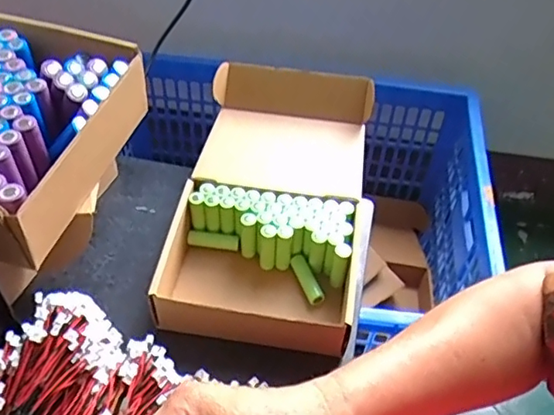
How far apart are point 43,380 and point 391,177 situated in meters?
1.311

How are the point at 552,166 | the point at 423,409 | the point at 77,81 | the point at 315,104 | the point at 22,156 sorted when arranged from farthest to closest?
the point at 552,166 > the point at 315,104 > the point at 77,81 > the point at 22,156 > the point at 423,409

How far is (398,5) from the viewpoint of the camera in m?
1.004

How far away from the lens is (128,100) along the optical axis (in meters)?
0.536

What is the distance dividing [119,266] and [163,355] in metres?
0.131

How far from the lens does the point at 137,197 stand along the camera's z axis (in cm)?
60.5

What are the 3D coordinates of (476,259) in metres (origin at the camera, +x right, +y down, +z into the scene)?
(0.381, 0.100, 1.095)

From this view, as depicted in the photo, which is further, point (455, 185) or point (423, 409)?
point (455, 185)

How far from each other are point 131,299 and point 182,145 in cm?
121.9

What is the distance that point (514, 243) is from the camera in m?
1.599

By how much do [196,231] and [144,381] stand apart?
170 millimetres

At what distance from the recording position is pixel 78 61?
52.9 centimetres

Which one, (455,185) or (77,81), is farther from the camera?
(455,185)

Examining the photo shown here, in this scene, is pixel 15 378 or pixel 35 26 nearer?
pixel 15 378

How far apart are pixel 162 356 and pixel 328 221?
18.6 centimetres

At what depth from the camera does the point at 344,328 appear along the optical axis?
443mm

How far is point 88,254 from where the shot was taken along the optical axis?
548 mm

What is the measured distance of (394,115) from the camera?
4.970 ft

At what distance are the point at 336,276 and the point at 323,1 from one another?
84.1 centimetres

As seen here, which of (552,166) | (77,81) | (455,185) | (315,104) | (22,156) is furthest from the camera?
(552,166)

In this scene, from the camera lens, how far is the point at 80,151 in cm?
46.6

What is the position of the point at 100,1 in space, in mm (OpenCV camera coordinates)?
(-518, -605, 1677)

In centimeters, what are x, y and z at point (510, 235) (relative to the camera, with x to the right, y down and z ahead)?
(65.3, 7.9, 160.0)
